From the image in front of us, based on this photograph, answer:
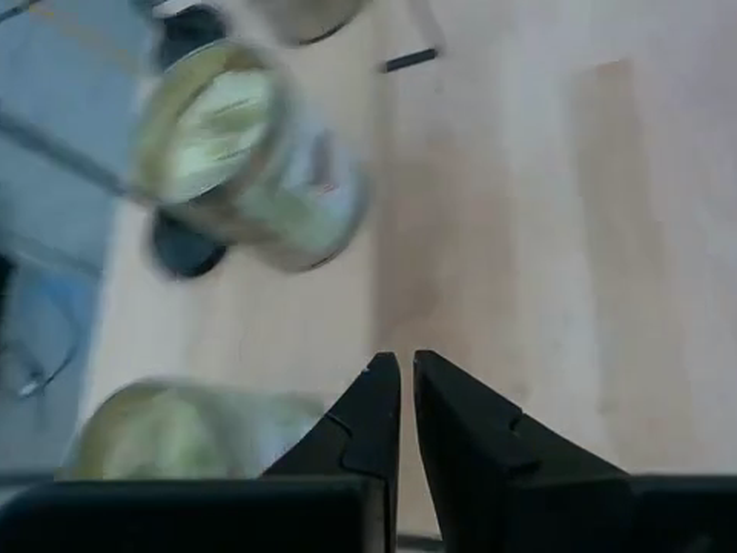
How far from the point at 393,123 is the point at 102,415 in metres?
0.35

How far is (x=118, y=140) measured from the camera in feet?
6.48

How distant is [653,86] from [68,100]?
2524 mm

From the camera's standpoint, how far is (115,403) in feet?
0.56

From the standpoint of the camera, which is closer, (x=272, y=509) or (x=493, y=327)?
(x=272, y=509)

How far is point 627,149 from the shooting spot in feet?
1.17

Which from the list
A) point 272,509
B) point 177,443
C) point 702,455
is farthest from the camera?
point 702,455

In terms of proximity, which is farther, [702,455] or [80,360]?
[80,360]

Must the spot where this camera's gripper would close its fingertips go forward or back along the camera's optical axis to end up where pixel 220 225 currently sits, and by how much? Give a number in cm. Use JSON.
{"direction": "forward", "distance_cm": 8.9}

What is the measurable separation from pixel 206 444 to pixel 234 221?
8.6 centimetres

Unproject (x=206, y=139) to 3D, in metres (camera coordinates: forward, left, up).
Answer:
(0.211, 0.070, 0.059)

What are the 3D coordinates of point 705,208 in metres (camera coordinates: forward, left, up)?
(0.326, -0.217, 0.044)

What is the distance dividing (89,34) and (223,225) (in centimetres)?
270.5

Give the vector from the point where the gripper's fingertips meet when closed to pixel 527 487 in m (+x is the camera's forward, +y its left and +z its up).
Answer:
(-0.056, -0.011, -0.002)

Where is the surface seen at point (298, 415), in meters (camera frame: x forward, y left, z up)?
(0.222, 0.032, -0.063)

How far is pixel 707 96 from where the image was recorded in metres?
0.35

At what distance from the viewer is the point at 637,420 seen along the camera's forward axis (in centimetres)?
30.6

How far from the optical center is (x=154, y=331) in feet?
0.95

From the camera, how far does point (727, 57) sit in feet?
1.15

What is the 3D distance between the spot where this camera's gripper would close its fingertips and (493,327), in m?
0.26

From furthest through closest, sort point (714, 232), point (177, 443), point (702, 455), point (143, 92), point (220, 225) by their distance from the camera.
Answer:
point (143, 92) > point (714, 232) > point (702, 455) > point (220, 225) > point (177, 443)

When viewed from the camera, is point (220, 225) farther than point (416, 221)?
No

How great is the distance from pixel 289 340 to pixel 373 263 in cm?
5.8

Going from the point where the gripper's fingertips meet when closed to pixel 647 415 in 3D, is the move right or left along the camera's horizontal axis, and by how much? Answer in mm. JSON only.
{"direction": "right", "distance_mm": 163}

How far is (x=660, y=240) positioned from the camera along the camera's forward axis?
331mm

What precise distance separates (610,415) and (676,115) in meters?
0.21

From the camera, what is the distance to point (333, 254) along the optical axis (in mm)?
250
